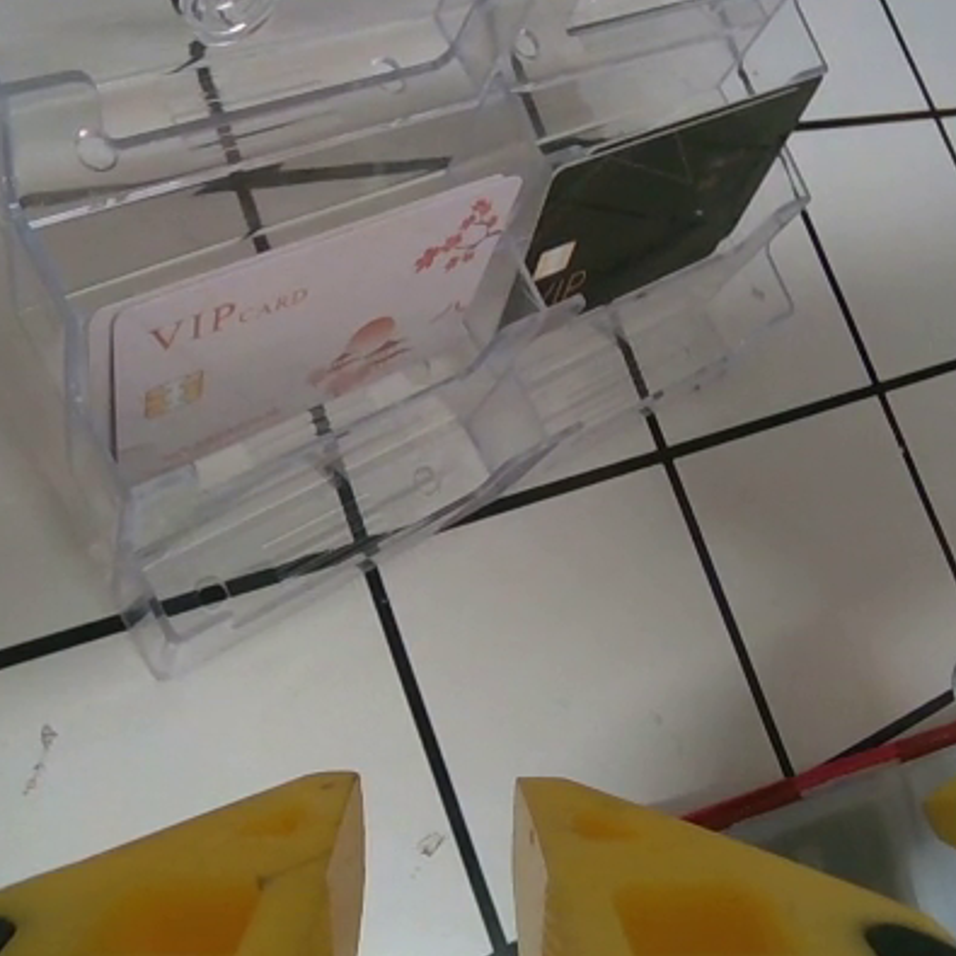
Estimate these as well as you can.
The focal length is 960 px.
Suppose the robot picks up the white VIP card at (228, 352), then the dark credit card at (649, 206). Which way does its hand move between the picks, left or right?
right
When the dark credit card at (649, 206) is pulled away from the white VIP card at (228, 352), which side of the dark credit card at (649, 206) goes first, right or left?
right
